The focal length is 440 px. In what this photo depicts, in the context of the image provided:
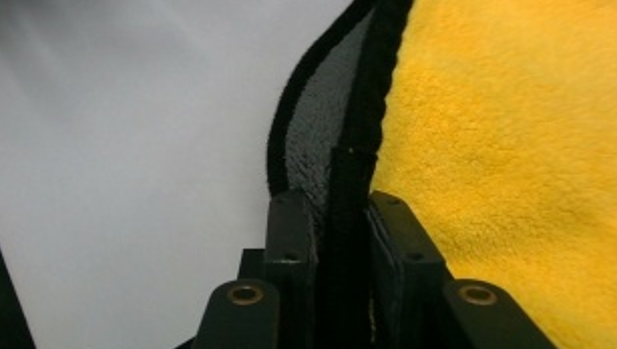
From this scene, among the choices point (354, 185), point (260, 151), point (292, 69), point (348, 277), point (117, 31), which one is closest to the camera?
point (348, 277)

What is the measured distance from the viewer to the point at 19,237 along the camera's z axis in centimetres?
16.1

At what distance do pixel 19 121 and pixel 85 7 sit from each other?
7.6cm

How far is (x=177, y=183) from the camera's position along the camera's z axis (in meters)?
0.17

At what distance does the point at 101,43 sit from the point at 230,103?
83mm

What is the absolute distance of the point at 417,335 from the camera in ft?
0.24

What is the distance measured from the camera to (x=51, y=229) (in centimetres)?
16.1

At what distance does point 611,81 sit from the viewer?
13.3cm

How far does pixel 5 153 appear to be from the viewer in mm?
185

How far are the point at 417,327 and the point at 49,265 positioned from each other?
0.455 ft

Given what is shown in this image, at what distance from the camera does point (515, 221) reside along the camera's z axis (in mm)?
111

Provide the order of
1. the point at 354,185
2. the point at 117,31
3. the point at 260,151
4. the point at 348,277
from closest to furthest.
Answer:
the point at 348,277 → the point at 354,185 → the point at 260,151 → the point at 117,31

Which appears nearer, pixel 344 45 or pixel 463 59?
pixel 463 59

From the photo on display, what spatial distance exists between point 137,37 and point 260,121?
0.284 ft

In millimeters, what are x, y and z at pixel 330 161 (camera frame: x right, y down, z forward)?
(6, -4, 127)

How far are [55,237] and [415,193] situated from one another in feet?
0.43

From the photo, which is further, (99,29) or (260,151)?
(99,29)

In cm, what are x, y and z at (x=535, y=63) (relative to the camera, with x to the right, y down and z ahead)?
(7.4, -3.6, 14.7)

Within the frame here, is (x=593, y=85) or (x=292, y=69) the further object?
(x=292, y=69)

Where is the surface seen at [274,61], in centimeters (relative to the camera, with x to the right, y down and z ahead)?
(-1.5, -4.9, 19.3)

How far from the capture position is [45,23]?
228mm

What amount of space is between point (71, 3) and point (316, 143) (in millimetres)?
175

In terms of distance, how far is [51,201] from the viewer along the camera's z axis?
0.17m
